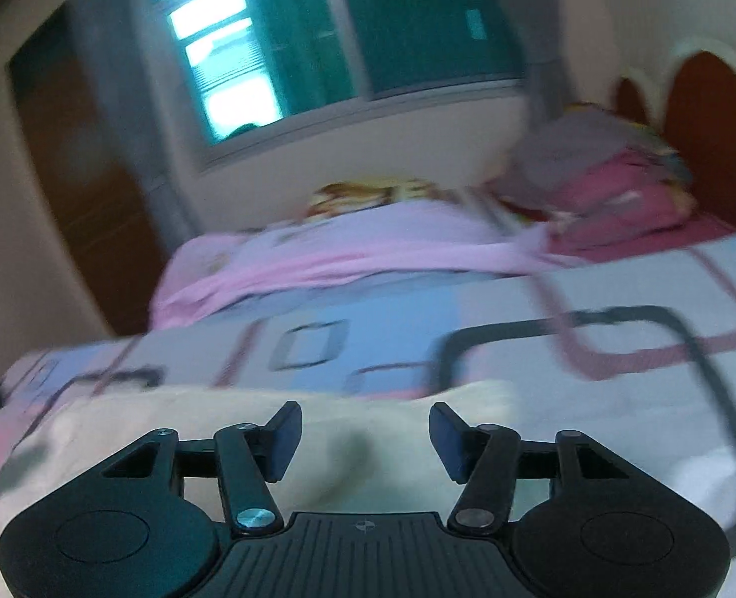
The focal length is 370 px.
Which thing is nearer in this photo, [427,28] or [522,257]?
[522,257]

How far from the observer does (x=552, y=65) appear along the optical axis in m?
1.178

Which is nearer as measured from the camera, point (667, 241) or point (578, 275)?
point (578, 275)

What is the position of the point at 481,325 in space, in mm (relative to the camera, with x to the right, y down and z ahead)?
(101, 23, 323)

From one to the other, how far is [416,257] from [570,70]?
1.374m

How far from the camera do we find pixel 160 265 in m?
1.780

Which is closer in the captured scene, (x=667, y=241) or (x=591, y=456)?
(x=591, y=456)

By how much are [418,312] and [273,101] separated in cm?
150.7

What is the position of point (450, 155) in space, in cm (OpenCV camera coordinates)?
(34.8, -61.3, 148.6)

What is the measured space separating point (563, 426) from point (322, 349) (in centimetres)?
23.0

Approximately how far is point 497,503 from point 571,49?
1750mm

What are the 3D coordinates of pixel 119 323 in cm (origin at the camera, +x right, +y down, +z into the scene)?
(-158.9, 13.5, 200.1)

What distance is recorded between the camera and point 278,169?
1561 millimetres

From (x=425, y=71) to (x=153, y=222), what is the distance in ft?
4.852

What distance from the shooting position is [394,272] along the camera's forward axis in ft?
1.678

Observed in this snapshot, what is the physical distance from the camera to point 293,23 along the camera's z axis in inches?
50.47

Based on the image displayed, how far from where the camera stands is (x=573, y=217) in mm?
903

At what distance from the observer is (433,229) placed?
598mm

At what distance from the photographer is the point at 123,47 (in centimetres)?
111.0

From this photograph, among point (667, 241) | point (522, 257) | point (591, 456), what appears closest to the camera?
point (591, 456)

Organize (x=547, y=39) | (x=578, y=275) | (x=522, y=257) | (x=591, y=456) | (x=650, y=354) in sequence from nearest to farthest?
(x=591, y=456), (x=650, y=354), (x=578, y=275), (x=522, y=257), (x=547, y=39)

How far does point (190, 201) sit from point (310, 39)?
0.950 m

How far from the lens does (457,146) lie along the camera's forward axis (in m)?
1.465
